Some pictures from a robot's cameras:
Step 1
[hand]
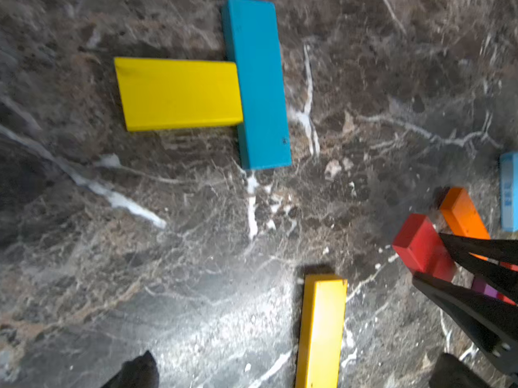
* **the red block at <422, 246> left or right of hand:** right
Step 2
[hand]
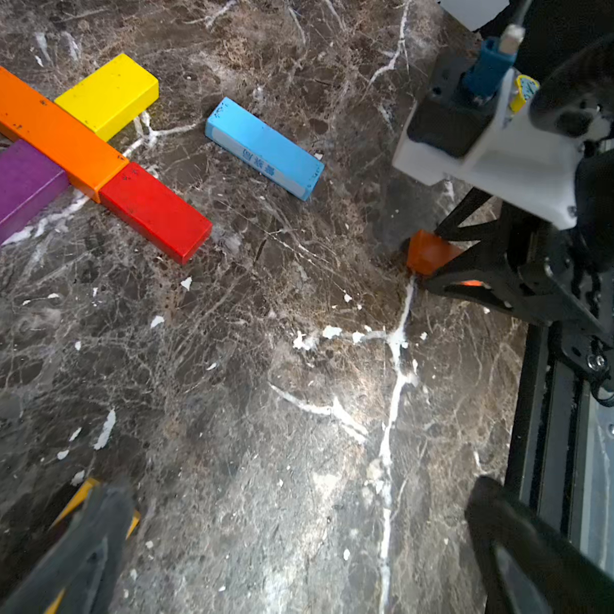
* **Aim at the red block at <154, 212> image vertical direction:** up
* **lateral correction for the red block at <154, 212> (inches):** 3.2 to the left
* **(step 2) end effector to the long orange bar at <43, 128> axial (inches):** 6.2
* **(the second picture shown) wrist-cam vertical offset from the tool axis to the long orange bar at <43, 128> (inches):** 3.1 up
